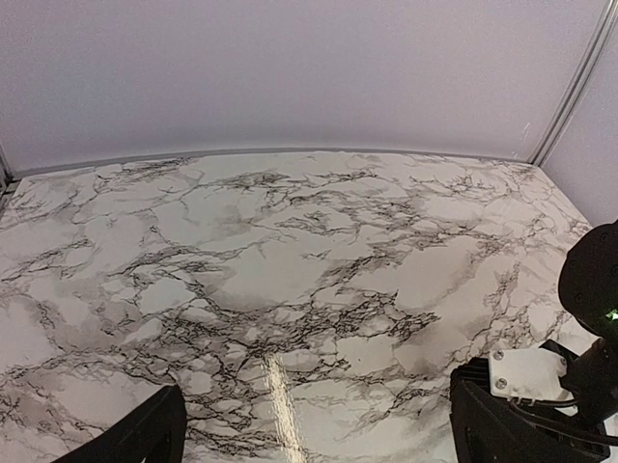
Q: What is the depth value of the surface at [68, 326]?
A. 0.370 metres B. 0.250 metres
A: B
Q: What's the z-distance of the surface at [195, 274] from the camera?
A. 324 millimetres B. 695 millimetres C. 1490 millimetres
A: A
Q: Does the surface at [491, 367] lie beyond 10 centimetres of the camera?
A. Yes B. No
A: A
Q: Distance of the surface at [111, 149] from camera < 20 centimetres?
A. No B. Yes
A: A
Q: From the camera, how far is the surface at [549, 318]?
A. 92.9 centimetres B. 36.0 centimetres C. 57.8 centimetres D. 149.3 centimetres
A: B
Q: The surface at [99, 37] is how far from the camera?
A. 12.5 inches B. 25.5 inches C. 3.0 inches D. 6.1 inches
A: A
